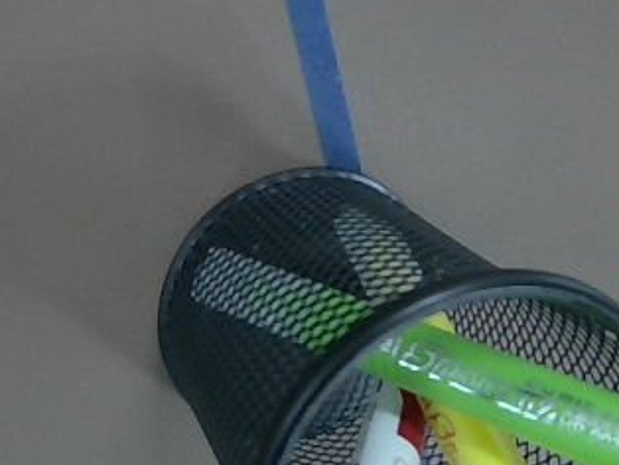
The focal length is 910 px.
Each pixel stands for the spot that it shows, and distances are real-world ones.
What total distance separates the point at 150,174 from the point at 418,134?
0.251ft

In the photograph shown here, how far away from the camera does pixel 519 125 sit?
267 millimetres

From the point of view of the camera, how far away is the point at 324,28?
237 mm

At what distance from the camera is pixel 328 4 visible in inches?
9.28

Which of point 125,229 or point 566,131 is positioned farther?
point 566,131

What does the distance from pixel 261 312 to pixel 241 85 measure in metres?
0.066

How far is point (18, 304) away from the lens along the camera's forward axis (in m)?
0.230

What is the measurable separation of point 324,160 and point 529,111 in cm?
6.4

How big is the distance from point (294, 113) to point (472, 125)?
0.177 ft

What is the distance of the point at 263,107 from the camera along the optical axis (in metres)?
0.238

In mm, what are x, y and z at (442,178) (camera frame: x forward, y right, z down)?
(264, 38, -16)

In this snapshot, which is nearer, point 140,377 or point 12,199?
point 12,199

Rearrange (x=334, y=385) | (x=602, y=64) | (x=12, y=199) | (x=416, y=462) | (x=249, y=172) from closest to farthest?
1. (x=334, y=385)
2. (x=416, y=462)
3. (x=12, y=199)
4. (x=249, y=172)
5. (x=602, y=64)

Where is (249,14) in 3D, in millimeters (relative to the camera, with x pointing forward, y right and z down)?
(229, -15, -55)

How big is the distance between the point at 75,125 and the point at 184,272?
48 millimetres

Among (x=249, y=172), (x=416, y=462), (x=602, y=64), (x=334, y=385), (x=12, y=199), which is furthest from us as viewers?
(x=602, y=64)

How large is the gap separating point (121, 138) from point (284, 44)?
0.049 m

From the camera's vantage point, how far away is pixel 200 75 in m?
0.229

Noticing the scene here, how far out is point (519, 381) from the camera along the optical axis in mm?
178

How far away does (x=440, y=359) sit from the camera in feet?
0.603

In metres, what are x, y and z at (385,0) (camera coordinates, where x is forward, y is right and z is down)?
(0.241, 0.020, -0.061)

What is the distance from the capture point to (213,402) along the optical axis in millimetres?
200

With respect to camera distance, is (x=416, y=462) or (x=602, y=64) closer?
(x=416, y=462)
